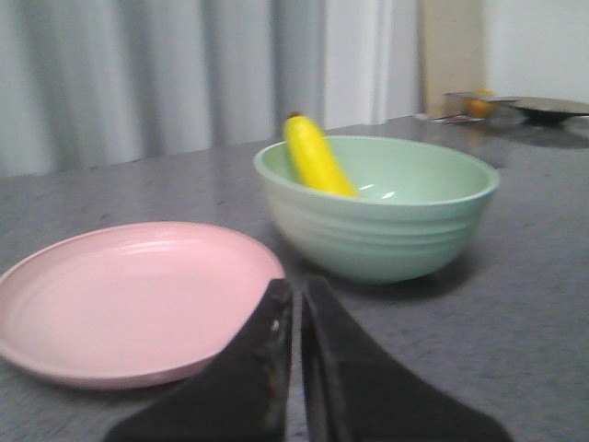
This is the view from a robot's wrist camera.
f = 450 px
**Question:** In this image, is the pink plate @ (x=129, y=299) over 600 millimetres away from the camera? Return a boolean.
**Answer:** False

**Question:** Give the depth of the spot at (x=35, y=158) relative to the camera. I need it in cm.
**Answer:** 61.8 centimetres.

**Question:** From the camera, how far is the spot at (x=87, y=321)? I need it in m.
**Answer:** 0.306 metres.

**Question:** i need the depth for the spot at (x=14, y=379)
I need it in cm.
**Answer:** 26.1 centimetres.

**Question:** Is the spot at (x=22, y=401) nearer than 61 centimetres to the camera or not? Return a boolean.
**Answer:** True

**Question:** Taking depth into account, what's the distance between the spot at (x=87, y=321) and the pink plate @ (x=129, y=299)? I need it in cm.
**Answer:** 3.3 centimetres.

